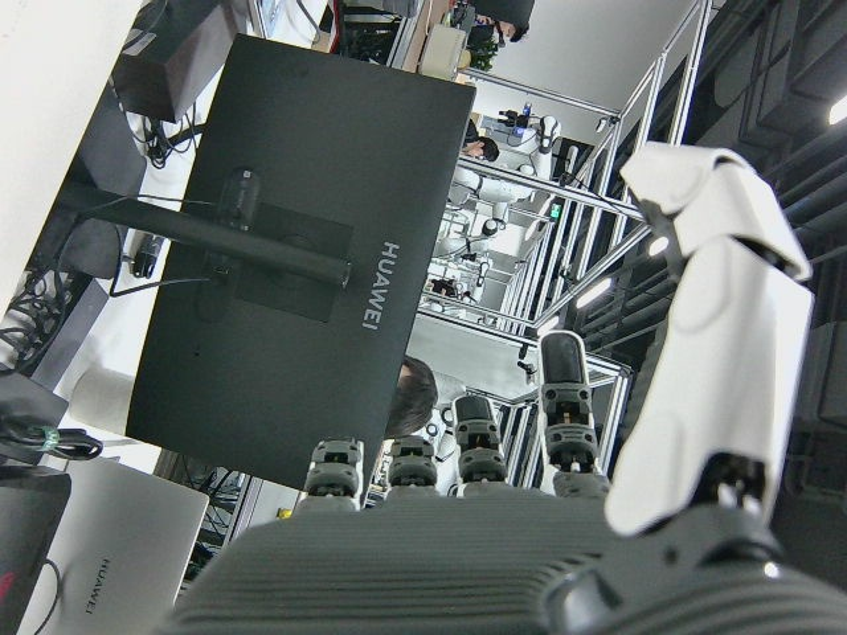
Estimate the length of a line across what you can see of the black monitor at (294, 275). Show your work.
Physical size: about 52.4 cm
Opposite edges: (242, 470), (352, 61)
Apparent size = sqrt((352 - 242)^2 + (470 - 61)^2) = 424 px
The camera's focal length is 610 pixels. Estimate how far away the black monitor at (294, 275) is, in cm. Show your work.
Depth = focal length * physical size / apparent size = 610 * 52.4 / 424 = 75.4 cm
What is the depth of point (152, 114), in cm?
73.7
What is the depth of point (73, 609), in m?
0.820
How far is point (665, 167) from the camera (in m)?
0.109
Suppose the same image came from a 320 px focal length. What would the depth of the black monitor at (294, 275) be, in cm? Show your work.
Depth = focal length * physical size / apparent size = 320 * 52.4 / 424 = 39.5 cm
